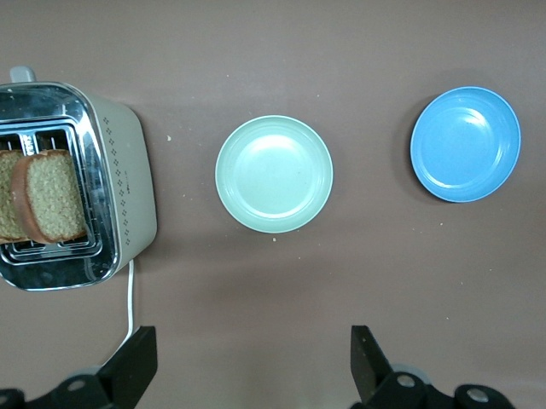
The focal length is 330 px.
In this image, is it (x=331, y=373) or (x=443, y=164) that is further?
(x=331, y=373)

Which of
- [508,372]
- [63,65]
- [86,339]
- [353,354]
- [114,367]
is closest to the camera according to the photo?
[114,367]

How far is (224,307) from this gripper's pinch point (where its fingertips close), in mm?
479

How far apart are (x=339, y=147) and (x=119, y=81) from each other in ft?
1.271

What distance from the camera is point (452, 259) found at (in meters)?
0.629

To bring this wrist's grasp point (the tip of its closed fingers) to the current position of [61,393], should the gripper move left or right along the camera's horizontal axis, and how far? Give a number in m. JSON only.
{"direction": "left", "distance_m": 0.055}

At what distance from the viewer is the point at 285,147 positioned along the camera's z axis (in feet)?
1.876

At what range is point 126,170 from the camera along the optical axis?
0.452 meters

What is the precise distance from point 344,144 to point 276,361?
433 mm

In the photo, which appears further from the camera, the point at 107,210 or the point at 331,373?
the point at 331,373

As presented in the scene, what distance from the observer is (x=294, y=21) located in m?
0.547

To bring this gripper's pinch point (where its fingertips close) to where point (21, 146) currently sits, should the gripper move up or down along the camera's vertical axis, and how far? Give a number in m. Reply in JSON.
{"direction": "up", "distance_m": 0.137}

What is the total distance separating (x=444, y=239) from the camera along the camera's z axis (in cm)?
62.2

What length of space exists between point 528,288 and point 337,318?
38.5cm

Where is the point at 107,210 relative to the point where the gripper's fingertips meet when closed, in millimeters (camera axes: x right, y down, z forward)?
(-195, -59, 236)

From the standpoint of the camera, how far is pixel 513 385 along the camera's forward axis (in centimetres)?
68.0

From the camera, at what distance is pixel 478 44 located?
569 mm

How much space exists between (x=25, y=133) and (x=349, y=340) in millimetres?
614

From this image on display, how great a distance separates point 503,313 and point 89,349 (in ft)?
2.651

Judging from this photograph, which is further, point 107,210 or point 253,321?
point 253,321

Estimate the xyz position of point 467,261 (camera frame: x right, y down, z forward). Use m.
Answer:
(0.368, 0.102, 0.631)

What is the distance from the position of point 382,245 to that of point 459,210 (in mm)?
157

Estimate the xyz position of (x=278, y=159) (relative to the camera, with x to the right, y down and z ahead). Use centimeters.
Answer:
(0.5, -8.4, 57.5)

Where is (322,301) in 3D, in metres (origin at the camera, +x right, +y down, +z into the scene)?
(0.090, 0.177, 0.628)

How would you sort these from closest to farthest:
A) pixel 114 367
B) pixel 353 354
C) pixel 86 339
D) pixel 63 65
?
pixel 114 367 < pixel 353 354 < pixel 63 65 < pixel 86 339

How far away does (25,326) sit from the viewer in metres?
0.601

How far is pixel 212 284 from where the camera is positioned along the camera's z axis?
61.0cm
